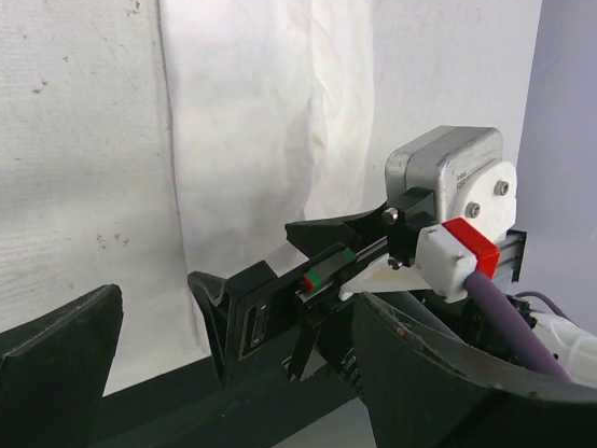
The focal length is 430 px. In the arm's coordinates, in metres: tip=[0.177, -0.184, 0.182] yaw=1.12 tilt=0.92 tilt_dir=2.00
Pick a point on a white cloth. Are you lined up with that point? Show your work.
White cloth: pixel (269, 61)
Spot straight below the gripper: (82, 229)
Error right in the picture ≈ 0.154 m
Error up in the picture ≈ 0.121 m
Picture right, in the arm's axes = (cos(yaw), sin(yaw)) = (cos(1.12), sin(1.12)) = (0.436, 0.900)
Picture up, in the arm's axes = (-sin(yaw), cos(yaw)) = (-0.900, 0.436)
Move = error right * picture right + error up * picture up = 0.154 * (0.436, 0.900) + 0.121 * (-0.900, 0.436) = (-0.042, 0.191) m
New position = tip + move = (0.177, -0.184) + (-0.042, 0.191) = (0.135, 0.007) m
Distance to move = sqrt((-0.042)^2 + 0.191^2) = 0.196 m
Lined up (within 0.02 m)? 0.196 >= 0.02, so no
